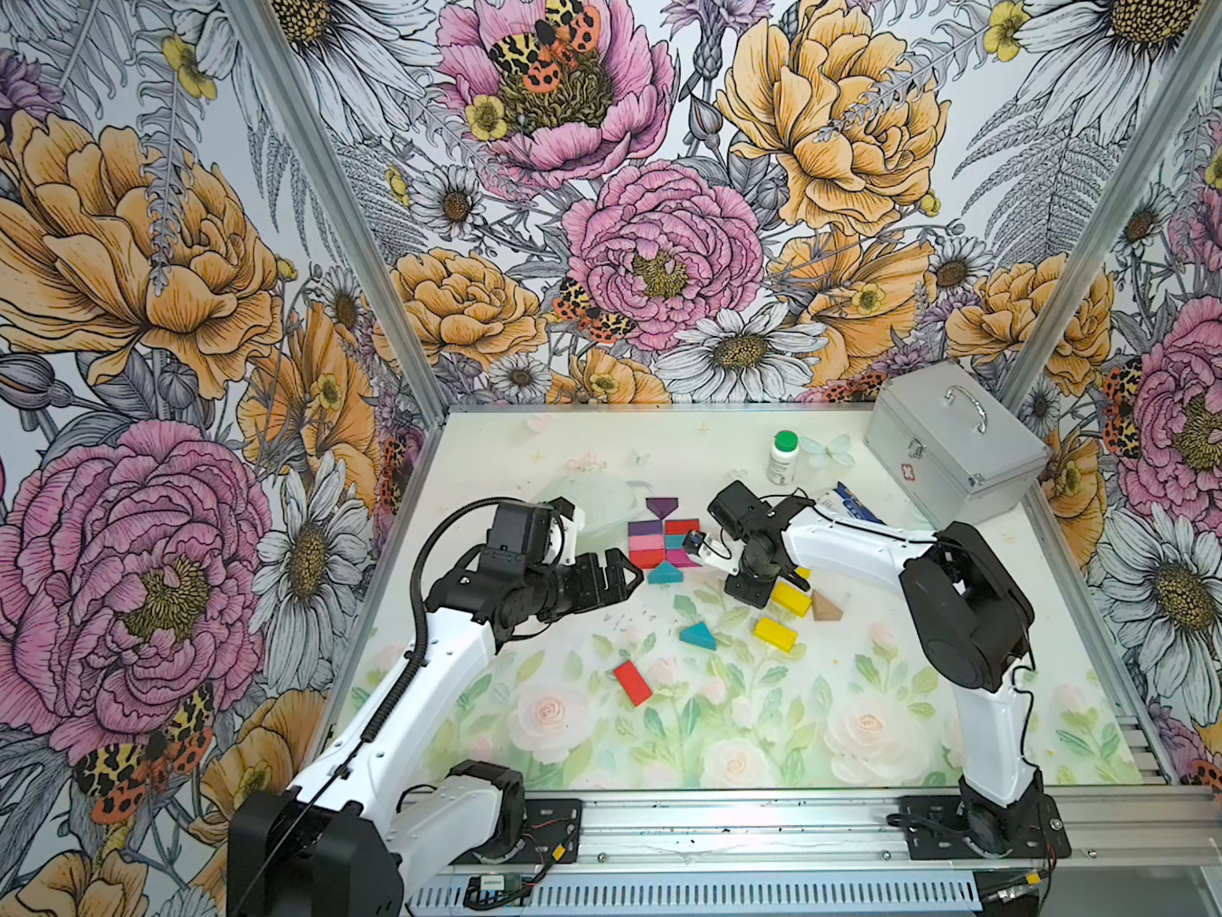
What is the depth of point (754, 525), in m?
0.726
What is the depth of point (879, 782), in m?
0.798
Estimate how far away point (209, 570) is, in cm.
69.1
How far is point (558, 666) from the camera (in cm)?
89.6
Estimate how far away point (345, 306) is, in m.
0.962
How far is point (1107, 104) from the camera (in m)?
0.841
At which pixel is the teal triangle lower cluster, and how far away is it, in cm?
(664, 573), 97.4 cm
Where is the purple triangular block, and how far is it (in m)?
(661, 506), 1.059 m
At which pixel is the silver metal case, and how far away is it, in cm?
(950, 438), 99.3 cm
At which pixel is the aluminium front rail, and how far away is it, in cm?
(642, 833), 76.6 cm
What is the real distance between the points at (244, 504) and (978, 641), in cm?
84.8
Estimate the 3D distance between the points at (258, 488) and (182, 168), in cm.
37.3
